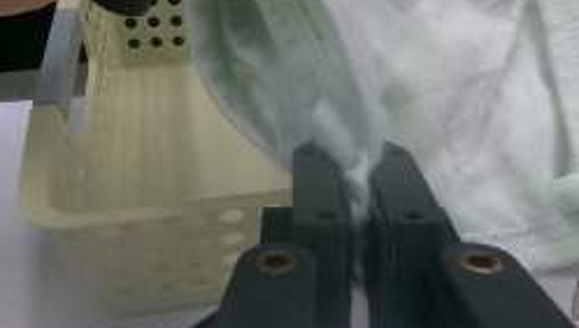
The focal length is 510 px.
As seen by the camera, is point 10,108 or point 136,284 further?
point 10,108

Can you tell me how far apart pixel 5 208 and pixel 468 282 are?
279 mm

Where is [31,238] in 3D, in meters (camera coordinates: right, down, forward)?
(-0.134, 0.039, 0.266)

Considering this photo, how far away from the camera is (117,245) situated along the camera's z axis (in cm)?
18.9

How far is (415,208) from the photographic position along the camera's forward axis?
0.08 meters

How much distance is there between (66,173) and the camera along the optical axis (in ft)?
0.67

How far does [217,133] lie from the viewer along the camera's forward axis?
0.32 m

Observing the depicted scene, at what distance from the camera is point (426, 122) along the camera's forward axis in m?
0.11

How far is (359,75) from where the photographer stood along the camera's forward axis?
10.0 centimetres

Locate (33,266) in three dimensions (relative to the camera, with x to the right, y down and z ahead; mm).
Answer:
(-127, 51, 255)

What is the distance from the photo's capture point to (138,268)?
0.20 m

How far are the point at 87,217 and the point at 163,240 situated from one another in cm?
3.2

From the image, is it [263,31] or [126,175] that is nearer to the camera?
[263,31]

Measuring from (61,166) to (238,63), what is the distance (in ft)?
0.36

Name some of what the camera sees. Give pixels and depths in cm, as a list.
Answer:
- cloth [275,22]: 10.9 cm

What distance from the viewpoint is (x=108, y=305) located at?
227mm

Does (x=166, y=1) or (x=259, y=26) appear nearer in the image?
(x=259, y=26)

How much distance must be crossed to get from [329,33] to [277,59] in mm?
18
